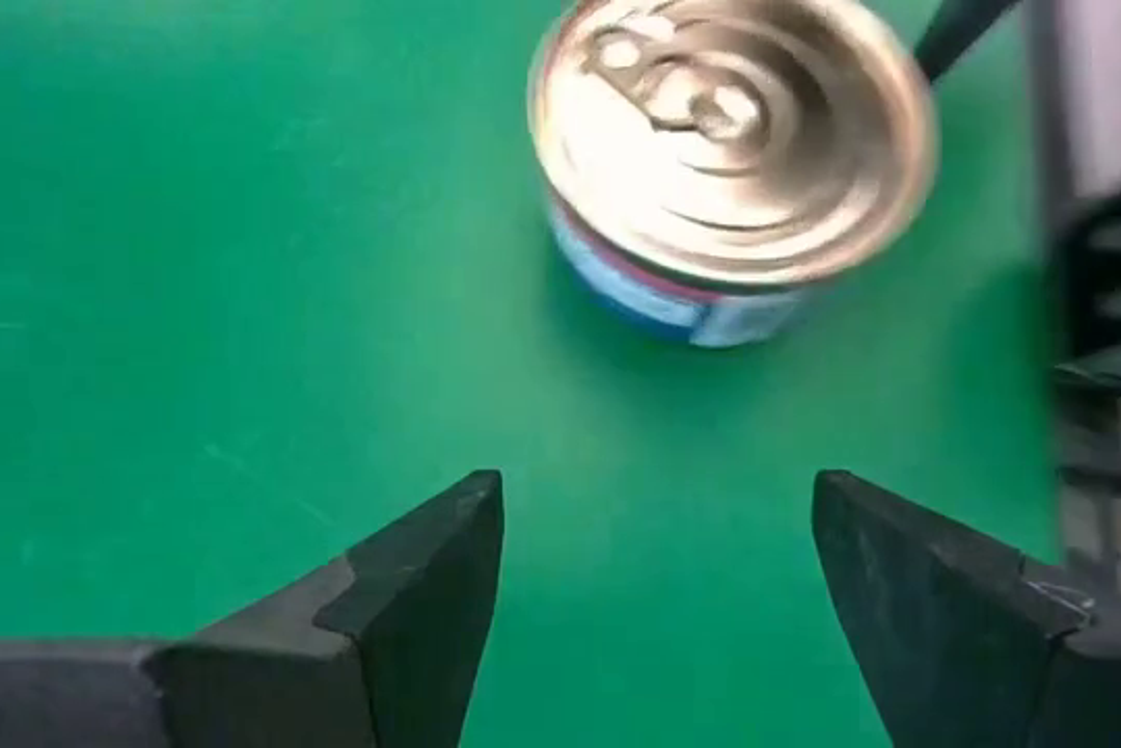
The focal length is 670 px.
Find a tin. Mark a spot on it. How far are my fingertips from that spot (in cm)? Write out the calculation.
Where the fingertips would meet: at (661, 497), depth ≈ 11.0 cm
Tin: at (729, 154), depth ≈ 13.8 cm
Forward = object depth - fingertip depth = 13.8 - 11.0 = 2.8 cm
Right of the fingertips ≈ 1.7 cm
Down from the fingertips ≈ -6.5 cm
Total distance = √(forward² + right² + down²) = √(2.8² + 1.7² + (-6.5)²) = 7.3 cm
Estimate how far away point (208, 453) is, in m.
0.154
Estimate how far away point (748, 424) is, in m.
0.167
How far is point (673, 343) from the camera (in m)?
0.172
